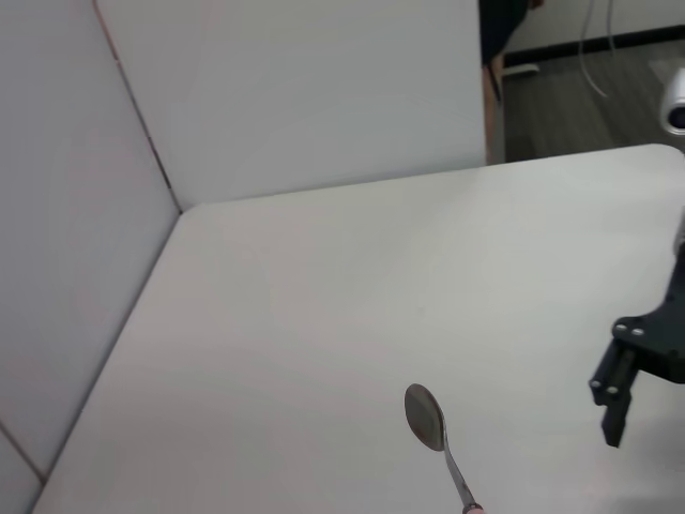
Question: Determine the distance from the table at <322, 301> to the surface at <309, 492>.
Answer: 21.4 cm

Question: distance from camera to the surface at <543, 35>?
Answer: 216.1 cm

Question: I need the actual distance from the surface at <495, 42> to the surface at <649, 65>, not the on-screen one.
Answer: 95.4 cm

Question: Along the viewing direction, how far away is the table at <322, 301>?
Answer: 65.2 cm

